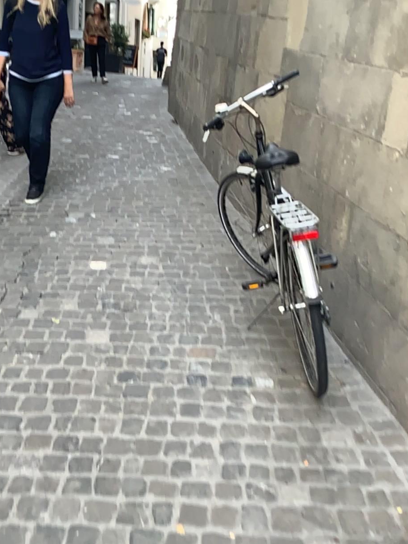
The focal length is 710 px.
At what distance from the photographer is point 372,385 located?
9.55 ft

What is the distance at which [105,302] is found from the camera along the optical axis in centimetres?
358

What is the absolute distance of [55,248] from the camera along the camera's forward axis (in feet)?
14.0

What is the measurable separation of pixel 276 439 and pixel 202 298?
4.07 ft

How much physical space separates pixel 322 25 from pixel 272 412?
6.73 ft

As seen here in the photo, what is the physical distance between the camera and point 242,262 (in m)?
4.15

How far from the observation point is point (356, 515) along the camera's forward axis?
7.22ft

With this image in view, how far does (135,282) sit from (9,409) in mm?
1334

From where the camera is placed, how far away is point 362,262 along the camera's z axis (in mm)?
3090

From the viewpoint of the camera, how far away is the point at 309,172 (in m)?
3.72

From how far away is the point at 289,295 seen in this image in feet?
10.3

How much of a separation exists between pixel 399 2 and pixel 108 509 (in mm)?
2182

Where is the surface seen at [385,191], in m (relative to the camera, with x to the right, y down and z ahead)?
(0.74, -0.32, 2.87)

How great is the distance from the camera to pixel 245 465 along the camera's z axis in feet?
7.87

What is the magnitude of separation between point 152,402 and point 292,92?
7.00 feet

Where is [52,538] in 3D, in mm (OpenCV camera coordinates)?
(-433, 761, 2033)

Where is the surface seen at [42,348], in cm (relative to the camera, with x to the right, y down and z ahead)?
(-71, 34, 309)
